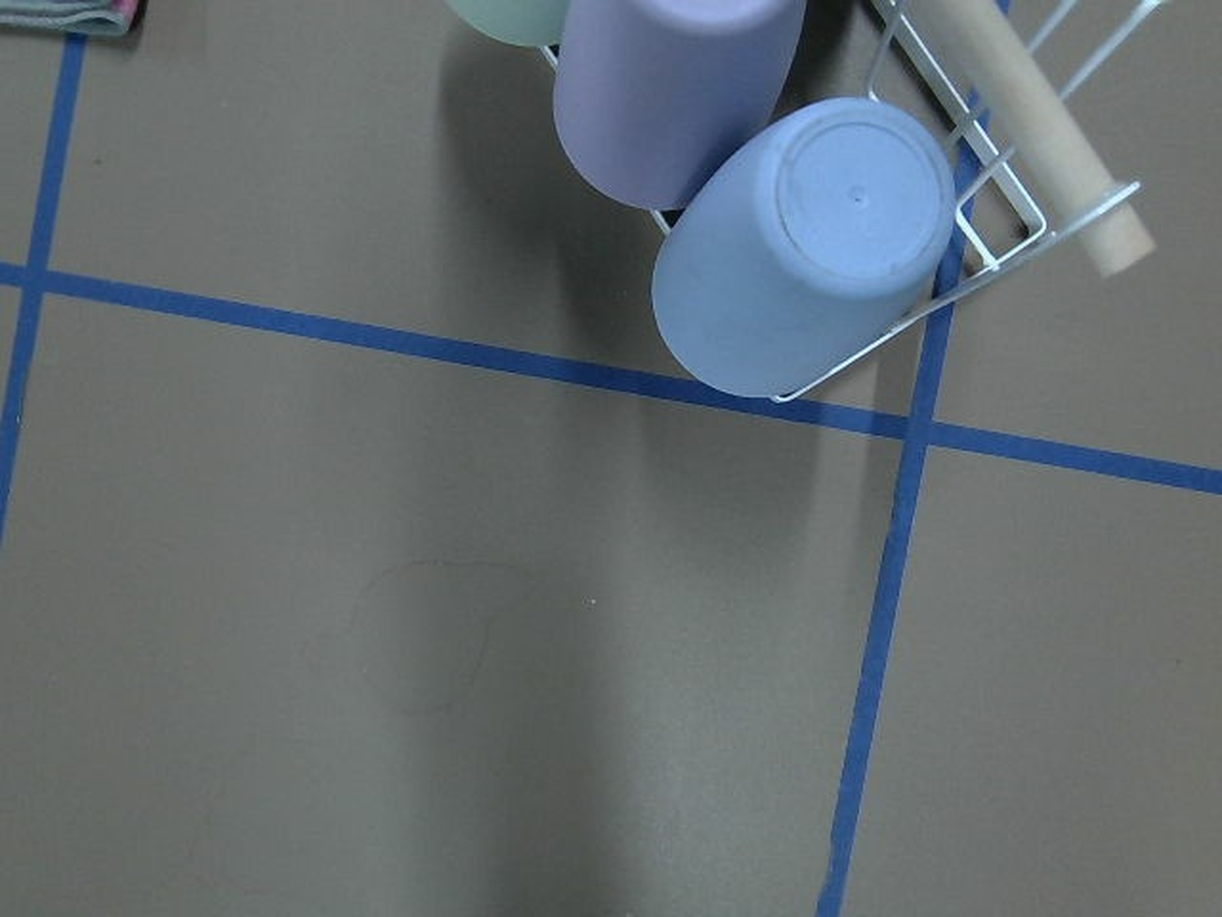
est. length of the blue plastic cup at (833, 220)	9.6 cm.
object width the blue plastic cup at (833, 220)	6.4 cm.
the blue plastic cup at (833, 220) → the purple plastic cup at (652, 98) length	6.7 cm.
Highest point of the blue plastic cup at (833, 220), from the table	15.6 cm.
